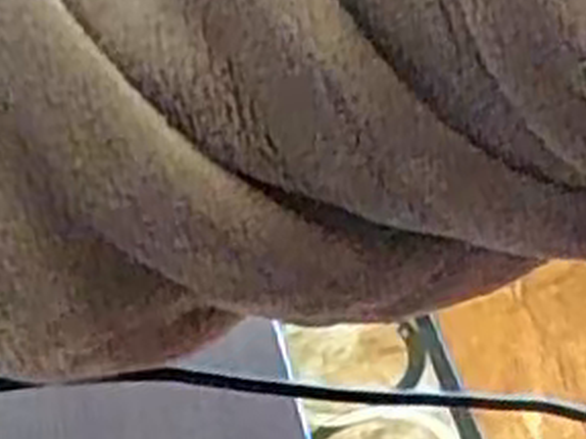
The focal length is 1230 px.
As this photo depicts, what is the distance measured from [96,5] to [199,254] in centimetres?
6.0

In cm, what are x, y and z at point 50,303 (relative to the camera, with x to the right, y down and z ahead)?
(-5.6, 2.0, 29.6)

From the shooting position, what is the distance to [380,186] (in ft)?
0.924

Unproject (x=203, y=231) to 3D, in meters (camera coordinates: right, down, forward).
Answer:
(-0.020, 0.003, 0.289)

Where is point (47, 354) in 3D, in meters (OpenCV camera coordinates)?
(-0.058, 0.033, 0.302)

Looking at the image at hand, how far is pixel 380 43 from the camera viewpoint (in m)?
0.276

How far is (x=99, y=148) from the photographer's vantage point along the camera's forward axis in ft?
0.916

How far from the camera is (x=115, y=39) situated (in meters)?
0.283

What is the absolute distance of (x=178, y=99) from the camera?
283 millimetres

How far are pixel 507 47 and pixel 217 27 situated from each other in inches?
2.63

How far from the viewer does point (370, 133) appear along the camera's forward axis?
0.899ft

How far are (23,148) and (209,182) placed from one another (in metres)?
0.041

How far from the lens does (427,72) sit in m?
0.274

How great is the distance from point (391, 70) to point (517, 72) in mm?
36

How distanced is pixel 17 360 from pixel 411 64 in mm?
117

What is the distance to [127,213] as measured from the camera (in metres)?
0.284

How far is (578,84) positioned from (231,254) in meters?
0.094

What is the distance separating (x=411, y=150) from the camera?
277 millimetres
